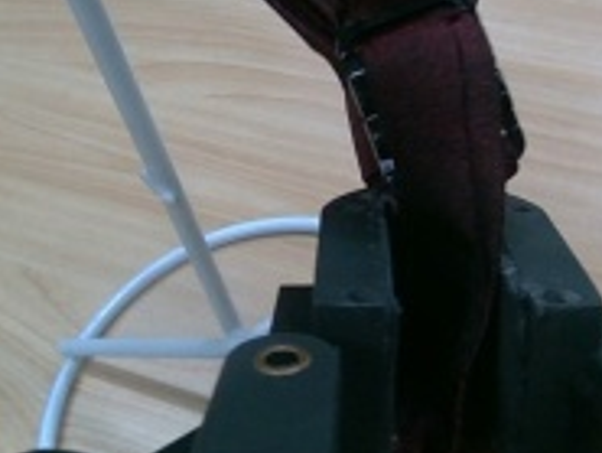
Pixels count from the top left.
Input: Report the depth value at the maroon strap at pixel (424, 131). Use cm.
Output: 8.3cm
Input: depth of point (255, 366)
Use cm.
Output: 7.0cm
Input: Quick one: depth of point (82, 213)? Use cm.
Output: 28.3cm
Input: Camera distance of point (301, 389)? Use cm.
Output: 6.7cm
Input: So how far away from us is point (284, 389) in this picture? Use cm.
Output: 6.7cm
